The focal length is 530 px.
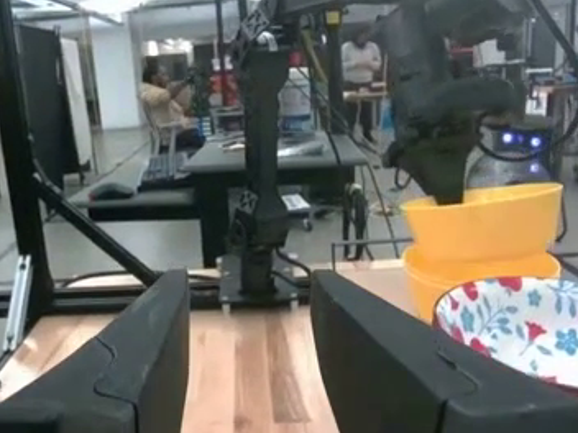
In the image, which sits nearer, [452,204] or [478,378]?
[478,378]

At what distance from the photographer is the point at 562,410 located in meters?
0.047

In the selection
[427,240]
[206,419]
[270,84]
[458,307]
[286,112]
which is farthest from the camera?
[286,112]

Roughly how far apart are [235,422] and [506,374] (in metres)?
0.562

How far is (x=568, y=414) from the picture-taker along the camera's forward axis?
4.6 cm

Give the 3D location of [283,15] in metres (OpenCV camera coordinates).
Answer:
(-0.009, -0.253, 0.667)

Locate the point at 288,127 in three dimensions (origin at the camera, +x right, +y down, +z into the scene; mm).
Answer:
(-10, -288, 1726)

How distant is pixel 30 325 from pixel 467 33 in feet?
2.395

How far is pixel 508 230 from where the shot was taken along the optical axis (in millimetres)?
447

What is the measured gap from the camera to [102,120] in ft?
16.037

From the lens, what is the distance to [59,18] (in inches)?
183.74

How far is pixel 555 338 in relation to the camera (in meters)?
0.355

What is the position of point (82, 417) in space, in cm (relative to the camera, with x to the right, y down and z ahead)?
(-1.6, 1.6, 4.0)

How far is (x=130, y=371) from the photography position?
2.50 inches

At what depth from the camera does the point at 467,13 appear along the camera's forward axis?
48.2 cm

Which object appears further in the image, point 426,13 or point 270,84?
point 270,84

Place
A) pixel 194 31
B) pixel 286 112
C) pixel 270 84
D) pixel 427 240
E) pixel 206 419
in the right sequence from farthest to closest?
pixel 194 31 → pixel 286 112 → pixel 270 84 → pixel 206 419 → pixel 427 240

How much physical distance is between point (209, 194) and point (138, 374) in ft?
4.248

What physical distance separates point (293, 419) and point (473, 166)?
322mm

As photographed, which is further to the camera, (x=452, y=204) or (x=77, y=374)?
(x=452, y=204)

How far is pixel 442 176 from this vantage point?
506mm

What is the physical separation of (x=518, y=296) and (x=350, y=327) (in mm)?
307
